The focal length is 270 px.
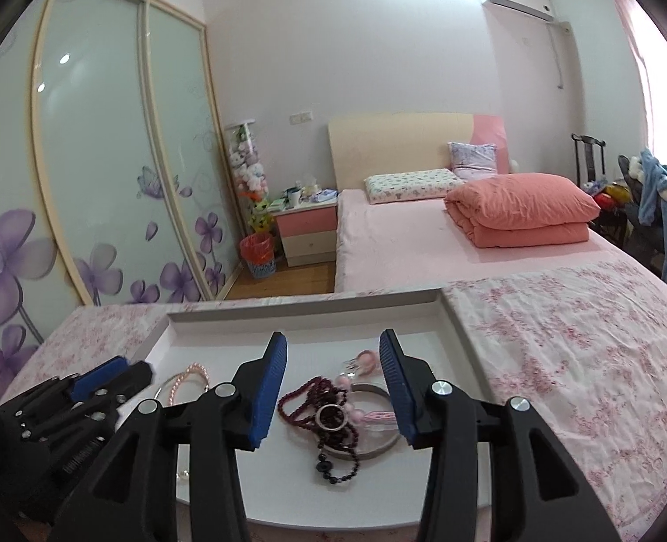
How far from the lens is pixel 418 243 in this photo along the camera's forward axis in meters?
1.129

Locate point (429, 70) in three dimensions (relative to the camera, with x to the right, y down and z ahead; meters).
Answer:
(0.776, -1.610, 1.632)

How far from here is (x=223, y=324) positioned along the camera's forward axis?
29.0cm

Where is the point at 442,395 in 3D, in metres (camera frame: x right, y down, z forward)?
(0.032, 0.037, 0.069)

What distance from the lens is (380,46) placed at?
156.5 centimetres

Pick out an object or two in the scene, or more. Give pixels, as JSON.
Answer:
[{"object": "dark red bead strand", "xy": [320, 402]}]

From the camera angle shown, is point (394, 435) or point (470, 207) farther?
point (470, 207)

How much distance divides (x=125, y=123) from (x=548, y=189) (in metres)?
2.050

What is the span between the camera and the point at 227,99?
1803mm

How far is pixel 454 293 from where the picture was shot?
0.301m

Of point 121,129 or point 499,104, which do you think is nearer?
point 121,129

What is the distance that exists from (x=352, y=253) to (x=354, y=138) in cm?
120.3

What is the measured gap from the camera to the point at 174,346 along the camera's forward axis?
285 mm

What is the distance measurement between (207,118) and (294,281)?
1485 millimetres

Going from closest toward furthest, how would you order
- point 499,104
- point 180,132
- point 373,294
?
point 373,294, point 180,132, point 499,104

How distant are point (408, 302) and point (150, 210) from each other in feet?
4.709

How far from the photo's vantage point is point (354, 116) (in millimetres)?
1837

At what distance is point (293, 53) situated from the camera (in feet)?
5.326
